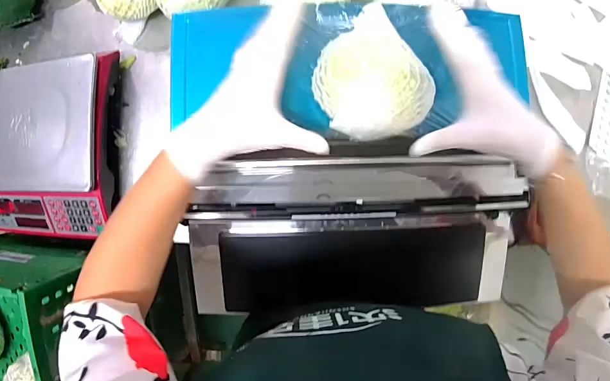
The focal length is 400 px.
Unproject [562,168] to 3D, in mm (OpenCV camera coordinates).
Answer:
(252, -20, 328)

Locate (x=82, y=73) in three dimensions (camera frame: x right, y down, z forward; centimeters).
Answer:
(-34.7, -18.3, 52.9)

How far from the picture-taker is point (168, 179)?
33.9 cm

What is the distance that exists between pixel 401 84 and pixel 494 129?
10.0 centimetres

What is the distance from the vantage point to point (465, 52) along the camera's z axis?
0.36 m

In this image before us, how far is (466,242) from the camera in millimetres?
556

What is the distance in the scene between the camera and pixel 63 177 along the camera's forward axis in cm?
53.7

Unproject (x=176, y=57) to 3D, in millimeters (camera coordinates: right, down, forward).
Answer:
(-164, -172, 471)

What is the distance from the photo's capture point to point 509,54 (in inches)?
18.37

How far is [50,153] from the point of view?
1.754 feet

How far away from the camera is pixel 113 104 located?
2.068 feet

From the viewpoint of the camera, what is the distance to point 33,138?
20.93 inches

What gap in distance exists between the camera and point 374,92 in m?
0.37
